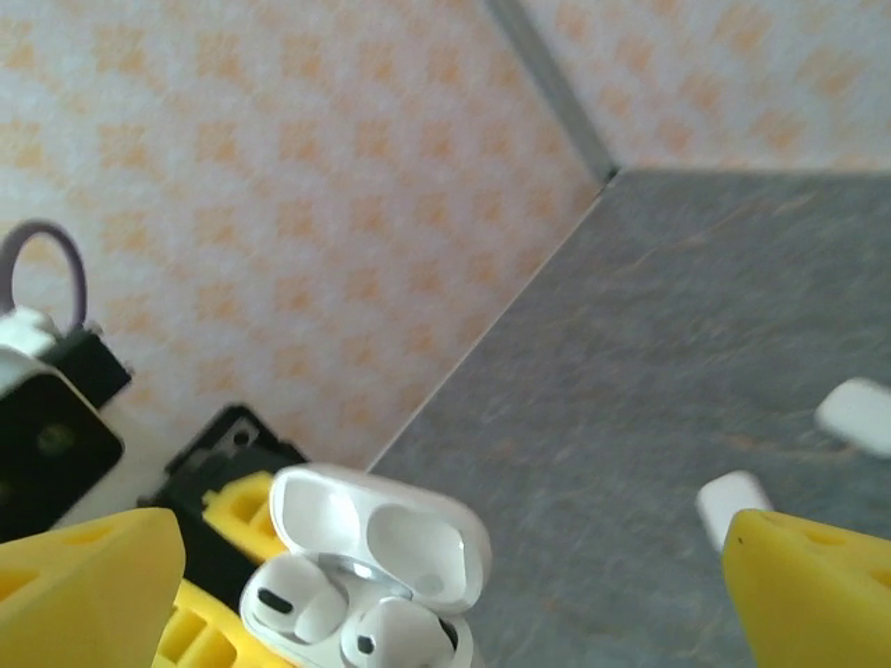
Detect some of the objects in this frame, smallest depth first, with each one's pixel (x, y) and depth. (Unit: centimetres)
white wireless earbud: [397, 632]; 10.5 cm
white plastic piece: [426, 542]; 11.3 cm
white wireless earbud: [290, 594]; 11.4 cm
white plastic piece: [28, 331]; 16.4 cm
white plastic piece: [858, 412]; 38.2 cm
white plastic piece: [719, 501]; 40.4 cm

